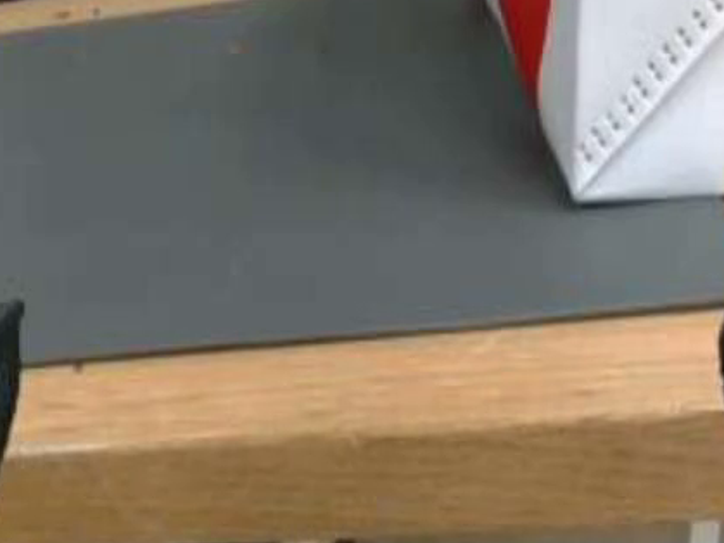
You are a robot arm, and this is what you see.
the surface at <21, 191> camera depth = 31.9 centimetres
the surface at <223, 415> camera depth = 18.9 centimetres
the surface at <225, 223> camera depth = 27.3 centimetres
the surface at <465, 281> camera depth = 22.5 centimetres
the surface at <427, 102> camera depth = 35.4 centimetres
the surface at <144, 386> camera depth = 20.1 centimetres
